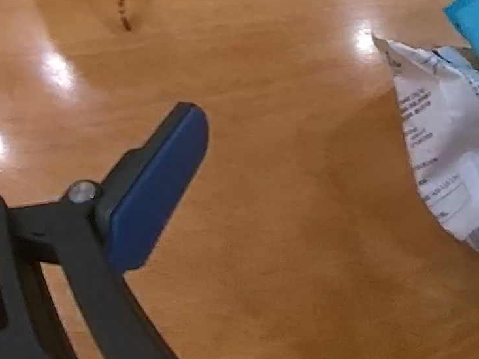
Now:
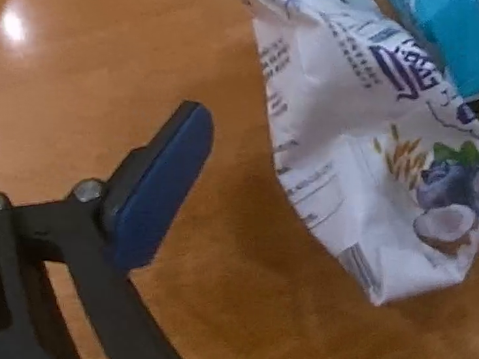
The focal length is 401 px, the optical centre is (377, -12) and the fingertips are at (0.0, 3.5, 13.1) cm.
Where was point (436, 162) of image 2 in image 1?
out of view
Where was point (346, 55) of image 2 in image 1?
[478, 96]
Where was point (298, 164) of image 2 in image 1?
[433, 177]
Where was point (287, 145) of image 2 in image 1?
[429, 162]
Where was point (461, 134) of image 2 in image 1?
out of view
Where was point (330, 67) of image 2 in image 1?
[466, 105]
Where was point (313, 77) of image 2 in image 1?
[455, 112]
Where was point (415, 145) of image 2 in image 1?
out of view
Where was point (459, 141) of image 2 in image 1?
out of view
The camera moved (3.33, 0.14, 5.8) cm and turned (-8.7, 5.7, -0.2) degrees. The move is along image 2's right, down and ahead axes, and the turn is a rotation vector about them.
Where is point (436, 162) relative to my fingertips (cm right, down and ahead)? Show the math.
In image 1: out of view, so can't triangulate
Depth by eye ~ 11.2 cm
Right of the camera ~ 1.8 cm
Down from the camera ~ 5.3 cm
Offset = (right, down, depth) - fingertips = (1.8, 5.3, 11.2) - (0.0, 3.5, 13.1) = (1.8, 1.8, -1.9) cm
Between the fingers? maybe
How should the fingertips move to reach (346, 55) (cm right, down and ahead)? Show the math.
In image 1: (478, 96)
Lens distortion: too large to triangulate
Depth by eye ~ 11.5 cm
Right of the camera = (x - centre x) * depth / focal length = (346 - 377) * 11.5 / 401 = -0.9 cm
Down from the camera = (y - centre y) * depth / focal length = (55 - (-12)) * 11.5 / 401 = 1.9 cm
Offset = (right, down, depth) - fingertips = (-0.9, 1.9, 11.5) - (0.0, 3.5, 13.1) = (-0.9, -1.6, -1.6) cm
Between the fingers? no
